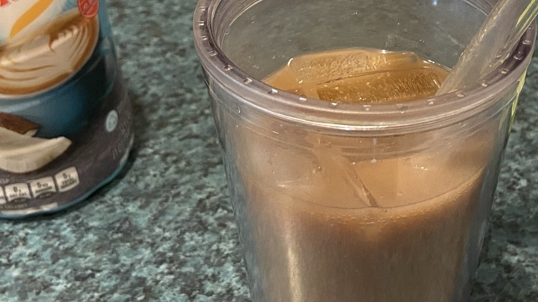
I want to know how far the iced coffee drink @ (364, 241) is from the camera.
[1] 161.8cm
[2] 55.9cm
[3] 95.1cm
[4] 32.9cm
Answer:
4
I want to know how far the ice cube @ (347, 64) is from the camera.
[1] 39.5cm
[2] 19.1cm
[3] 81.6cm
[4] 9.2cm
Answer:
1
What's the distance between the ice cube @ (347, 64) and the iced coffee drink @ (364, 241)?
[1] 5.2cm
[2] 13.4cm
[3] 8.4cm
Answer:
3
